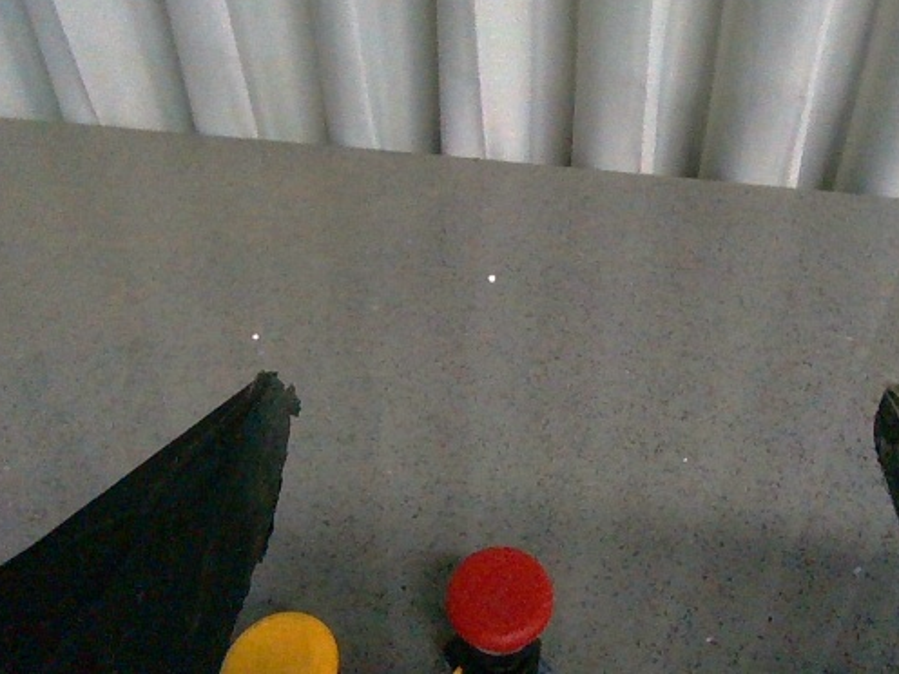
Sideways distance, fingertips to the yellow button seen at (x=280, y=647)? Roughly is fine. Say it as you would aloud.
left by eighty-five millimetres
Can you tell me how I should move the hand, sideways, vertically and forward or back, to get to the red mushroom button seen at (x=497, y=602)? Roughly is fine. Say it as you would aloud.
left by thirteen millimetres, then down by one hundred sixty-two millimetres, then forward by seventy-eight millimetres
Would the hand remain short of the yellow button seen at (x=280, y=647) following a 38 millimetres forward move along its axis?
yes
